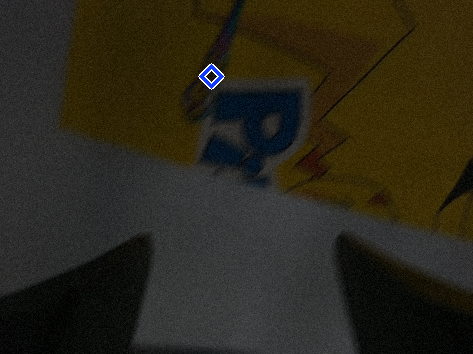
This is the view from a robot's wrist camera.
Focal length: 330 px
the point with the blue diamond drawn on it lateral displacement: left: 0.023 m
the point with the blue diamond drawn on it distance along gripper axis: 0.136 m
